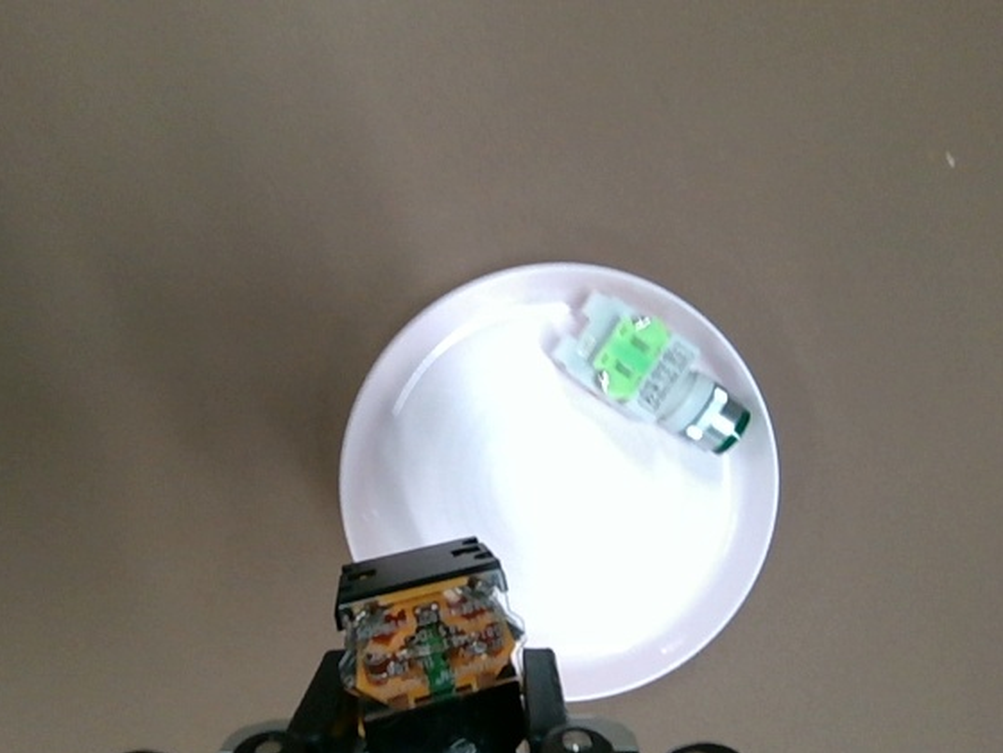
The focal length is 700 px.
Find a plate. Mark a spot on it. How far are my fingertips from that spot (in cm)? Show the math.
Where the fingertips would meet: at (438, 685), depth: about 16.4 cm
Plate: at (629, 536), depth: about 29.7 cm
Forward = object depth - fingertip depth = 29.7 - 16.4 = 13.3 cm
Right of the fingertips: about 7.3 cm
Down from the fingertips: about -1.5 cm
Distance = sqrt(forward^2 + right^2 + down^2) = sqrt(13.3^2 + 7.3^2 + (-1.5)^2) = 15.2 cm
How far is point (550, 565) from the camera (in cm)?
29.6
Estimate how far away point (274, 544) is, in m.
0.30
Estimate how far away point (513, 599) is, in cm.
29.4
